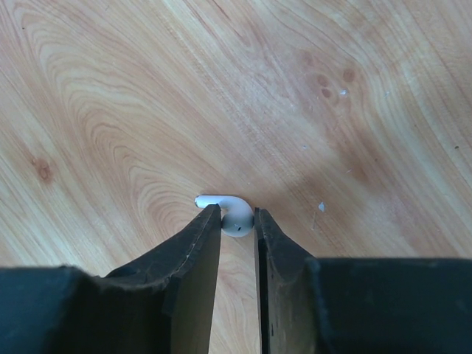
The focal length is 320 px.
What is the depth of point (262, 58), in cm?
14.0
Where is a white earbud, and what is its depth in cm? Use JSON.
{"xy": [233, 212], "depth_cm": 15.4}
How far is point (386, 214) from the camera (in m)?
0.139
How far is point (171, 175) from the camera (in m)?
0.164
